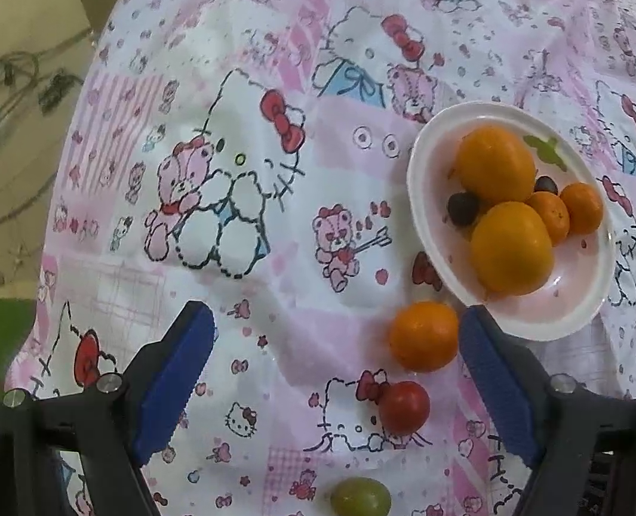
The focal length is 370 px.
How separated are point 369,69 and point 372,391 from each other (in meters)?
0.237

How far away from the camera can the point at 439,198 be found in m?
0.249

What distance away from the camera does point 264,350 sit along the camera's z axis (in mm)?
200

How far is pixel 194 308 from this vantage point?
0.360 feet

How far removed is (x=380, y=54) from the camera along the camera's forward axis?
10.75 inches

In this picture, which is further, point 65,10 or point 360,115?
point 65,10

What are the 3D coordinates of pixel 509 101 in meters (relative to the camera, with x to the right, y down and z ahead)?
(0.172, -0.136, 0.275)

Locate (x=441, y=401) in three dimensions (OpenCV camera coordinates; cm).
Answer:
(7.7, 9.4, 21.4)

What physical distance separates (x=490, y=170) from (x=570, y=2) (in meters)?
0.385

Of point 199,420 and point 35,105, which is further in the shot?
point 35,105

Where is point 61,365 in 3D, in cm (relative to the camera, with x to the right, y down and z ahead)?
(-17.2, 7.9, 19.8)

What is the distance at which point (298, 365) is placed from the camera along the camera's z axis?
0.201 meters

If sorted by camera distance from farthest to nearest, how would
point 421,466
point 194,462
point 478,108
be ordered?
1. point 478,108
2. point 421,466
3. point 194,462

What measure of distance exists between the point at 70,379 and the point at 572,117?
1.594 feet

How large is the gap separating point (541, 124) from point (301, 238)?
0.237m

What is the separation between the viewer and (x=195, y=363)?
101mm

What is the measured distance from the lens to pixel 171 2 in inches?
10.06

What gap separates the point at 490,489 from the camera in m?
0.192

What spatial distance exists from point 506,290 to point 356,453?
0.136 meters

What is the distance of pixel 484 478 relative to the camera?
0.196m

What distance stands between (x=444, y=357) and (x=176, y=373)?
0.155 m

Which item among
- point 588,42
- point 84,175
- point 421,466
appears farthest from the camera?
point 588,42

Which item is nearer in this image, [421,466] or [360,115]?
[421,466]
